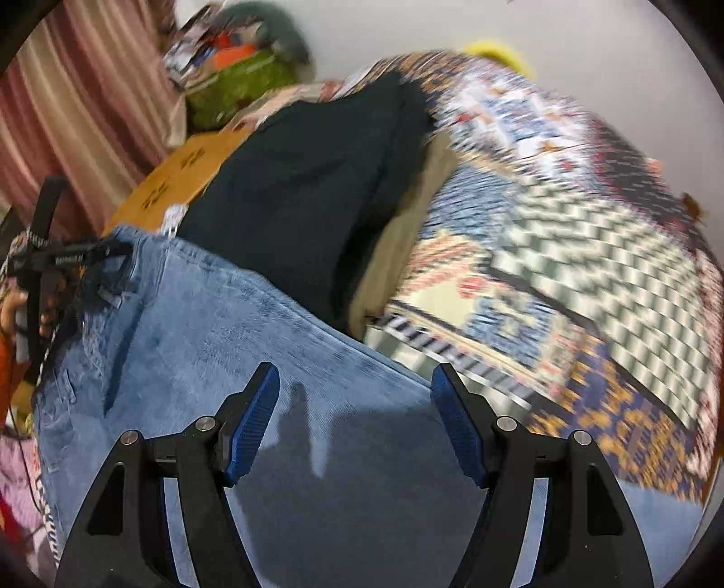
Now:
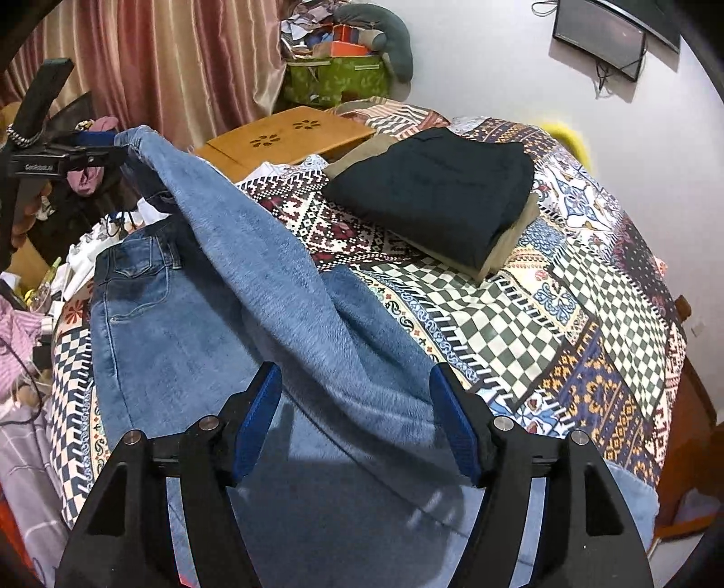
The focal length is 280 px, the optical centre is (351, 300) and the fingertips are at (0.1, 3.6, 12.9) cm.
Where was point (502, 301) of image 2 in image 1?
[406, 357]
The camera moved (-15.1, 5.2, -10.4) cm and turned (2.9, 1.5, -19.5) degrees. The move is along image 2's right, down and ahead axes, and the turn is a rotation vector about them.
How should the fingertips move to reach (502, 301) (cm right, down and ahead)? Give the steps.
Match in image 1: (406, 357)
Lens distortion: too large to triangulate
Depth ≈ 26.1 cm
Right of the camera ≈ 15.7 cm
Down from the camera ≈ 0.0 cm
From the fingertips = (right, down, depth) − fingertips = (15.7, 0.0, 26.1) − (0.1, 3.6, 12.9) = (15.6, -3.6, 13.2) cm
Between the fingers? no
